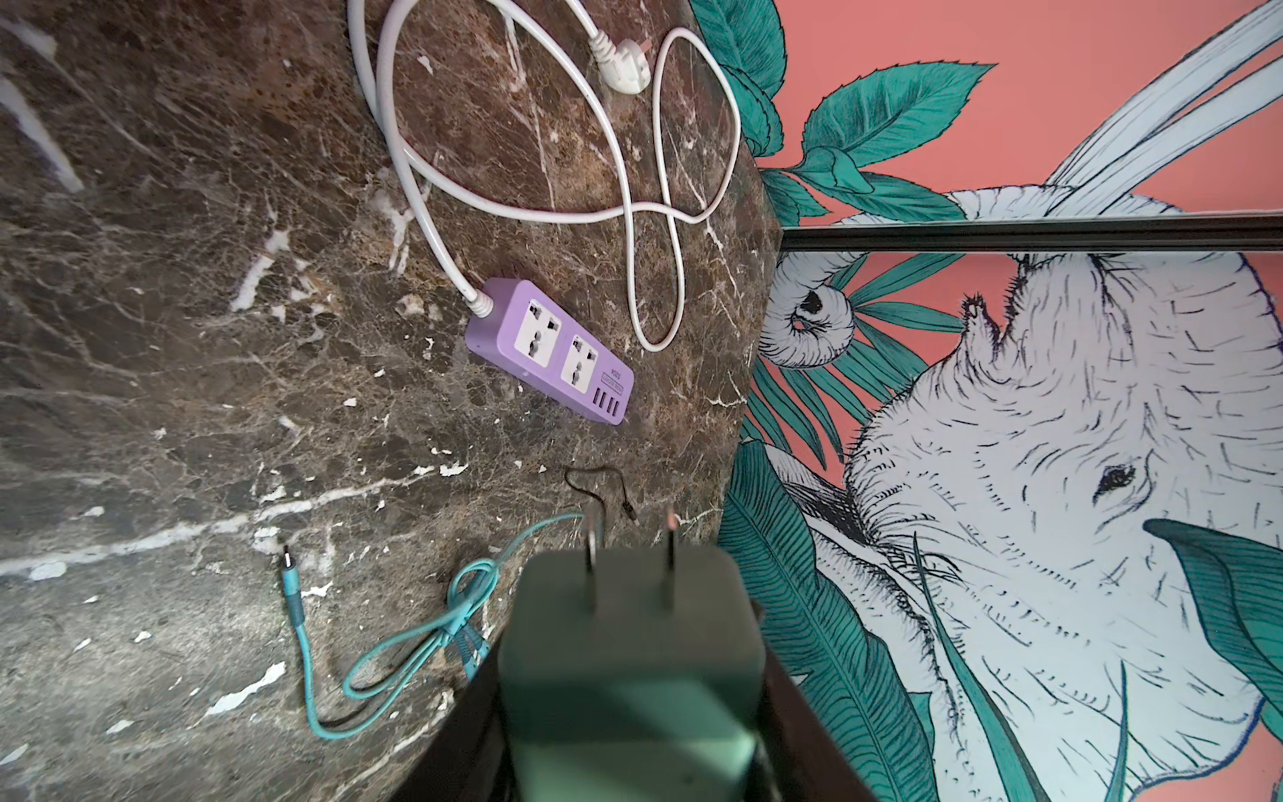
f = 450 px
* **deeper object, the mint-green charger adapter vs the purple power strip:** the purple power strip
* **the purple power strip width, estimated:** 5.3 cm
